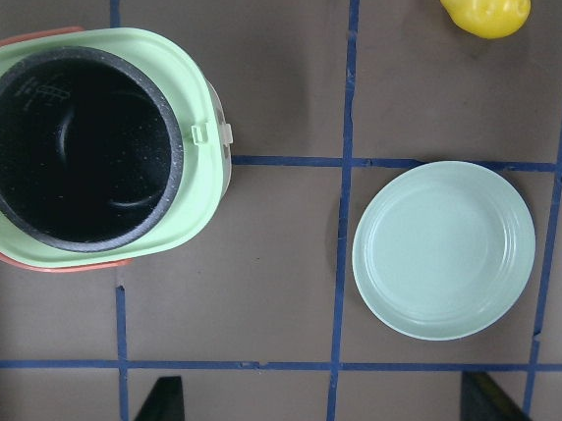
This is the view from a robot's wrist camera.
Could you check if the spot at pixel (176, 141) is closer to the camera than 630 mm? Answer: Yes
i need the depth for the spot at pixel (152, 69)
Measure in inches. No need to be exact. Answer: 12 in
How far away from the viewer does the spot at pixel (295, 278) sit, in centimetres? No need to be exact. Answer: 51 cm
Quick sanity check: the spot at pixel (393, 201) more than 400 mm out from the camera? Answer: Yes
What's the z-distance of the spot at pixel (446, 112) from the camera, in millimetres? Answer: 481 mm
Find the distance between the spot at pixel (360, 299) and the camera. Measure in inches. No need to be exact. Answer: 20 in
